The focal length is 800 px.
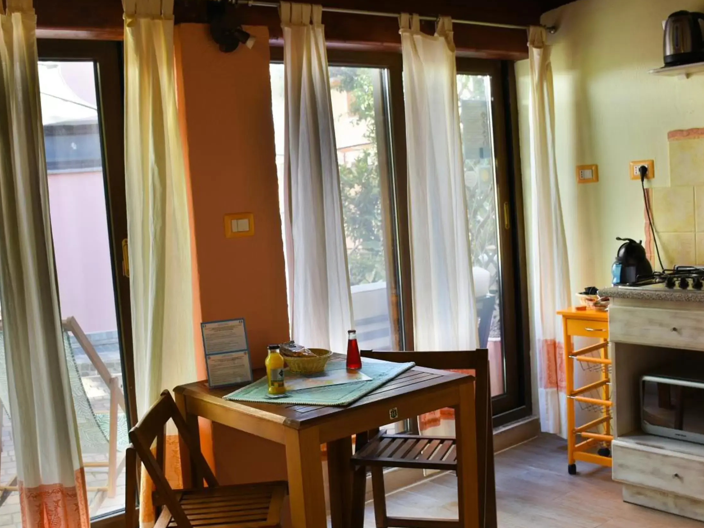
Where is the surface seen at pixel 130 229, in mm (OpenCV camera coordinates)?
(-773, -119, 2764)

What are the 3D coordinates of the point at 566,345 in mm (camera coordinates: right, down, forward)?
(1016, 385, 3843)

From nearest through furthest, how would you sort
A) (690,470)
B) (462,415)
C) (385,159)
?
1. (462,415)
2. (690,470)
3. (385,159)

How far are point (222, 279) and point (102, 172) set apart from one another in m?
0.60

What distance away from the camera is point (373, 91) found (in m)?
3.74

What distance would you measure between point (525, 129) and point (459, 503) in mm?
2229

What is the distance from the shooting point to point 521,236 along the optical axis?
4315 millimetres

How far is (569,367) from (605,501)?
2.08 ft

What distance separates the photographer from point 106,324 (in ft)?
9.81

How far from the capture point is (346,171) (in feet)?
11.9

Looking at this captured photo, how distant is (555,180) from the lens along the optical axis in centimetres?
405

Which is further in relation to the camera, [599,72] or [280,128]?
[599,72]

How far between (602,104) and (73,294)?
266 cm

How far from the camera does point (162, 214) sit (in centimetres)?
280

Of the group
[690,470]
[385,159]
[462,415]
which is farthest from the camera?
[385,159]

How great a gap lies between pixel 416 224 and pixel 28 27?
1790mm

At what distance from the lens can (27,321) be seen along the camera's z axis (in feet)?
8.32

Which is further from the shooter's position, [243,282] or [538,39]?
[538,39]

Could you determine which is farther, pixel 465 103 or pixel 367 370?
pixel 465 103

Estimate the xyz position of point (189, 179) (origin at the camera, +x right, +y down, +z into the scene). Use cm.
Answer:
(-59, -31, 289)

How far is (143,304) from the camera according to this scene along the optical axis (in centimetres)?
280

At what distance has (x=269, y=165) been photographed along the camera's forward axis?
308 centimetres

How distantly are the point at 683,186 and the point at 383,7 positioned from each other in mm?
1571
